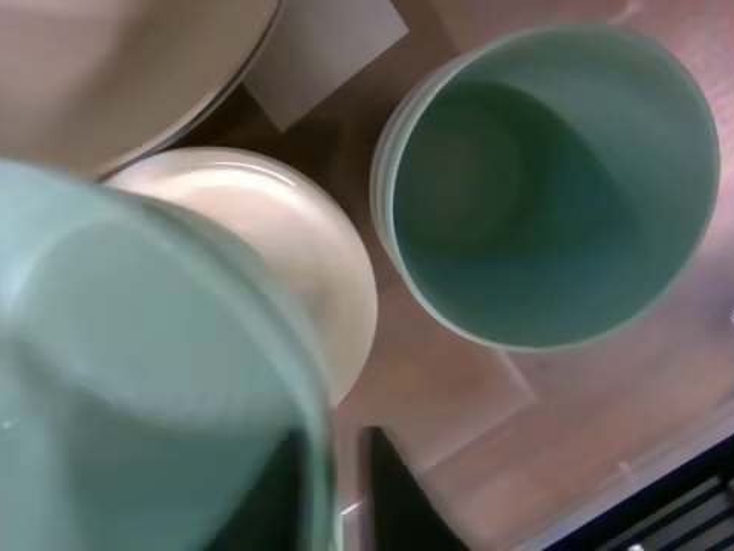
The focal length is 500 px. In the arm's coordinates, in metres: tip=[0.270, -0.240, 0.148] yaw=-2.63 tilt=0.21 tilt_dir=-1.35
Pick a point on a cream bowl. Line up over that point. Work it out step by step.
Cream bowl: at (294, 230)
Spot straight below the gripper: (320, 287)
Error right in the picture ≈ -0.011 m
Error up in the picture ≈ 0.023 m
Picture right, in the arm's axes = (cos(yaw), sin(yaw)) = (cos(-2.63), sin(-2.63)) = (-0.872, -0.490)
Picture up, in the arm's axes = (-sin(yaw), cos(yaw)) = (0.490, -0.872)
Move = error right × picture right + error up × picture up = -0.011 × (-0.872, -0.490) + 0.023 × (0.490, -0.872) = (0.021, -0.015) m
New position = tip + move = (0.270, -0.240) + (0.021, -0.015) = (0.291, -0.255) m
Length of the move = √(0.021² + (-0.015)²) = 0.026 m
Lined up before moving (within 0.02 m)? 0.026 ≥ 0.02, so no
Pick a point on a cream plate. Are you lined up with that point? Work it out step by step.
Cream plate: at (80, 77)
Spot straight below the gripper: (320, 287)
Error right in the picture ≈ -0.091 m
Error up in the picture ≈ 0.082 m
Picture right, in the arm's axes = (cos(yaw), sin(yaw)) = (cos(-2.63), sin(-2.63)) = (-0.872, -0.490)
Picture up, in the arm's axes = (-sin(yaw), cos(yaw)) = (0.490, -0.872)
Move = error right × picture right + error up × picture up = -0.091 × (-0.872, -0.490) + 0.082 × (0.490, -0.872) = (0.120, -0.027) m
New position = tip + move = (0.270, -0.240) + (0.120, -0.027) = (0.390, -0.267) m
Length of the move = √(0.120² + (-0.027)²) = 0.123 m
Lined up (within 0.02 m)? 0.123 ≥ 0.02, so no
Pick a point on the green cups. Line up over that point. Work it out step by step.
Green cups: at (537, 169)
Spot straight below the gripper: (320, 287)
Error right in the picture ≈ 0.079 m
Error up in the picture ≈ 0.050 m
Picture right, in the arm's axes = (cos(yaw), sin(yaw)) = (cos(-2.63), sin(-2.63)) = (-0.872, -0.490)
Picture up, in the arm's axes = (-sin(yaw), cos(yaw)) = (0.490, -0.872)
Move = error right × picture right + error up × picture up = 0.079 × (-0.872, -0.490) + 0.050 × (0.490, -0.872) = (-0.044, -0.082) m
New position = tip + move = (0.270, -0.240) + (-0.044, -0.082) = (0.226, -0.322) m
Length of the move = √((-0.044)² + (-0.082)²) = 0.093 m
Lined up before moving (within 0.02 m)? 0.093 ≥ 0.02, so no
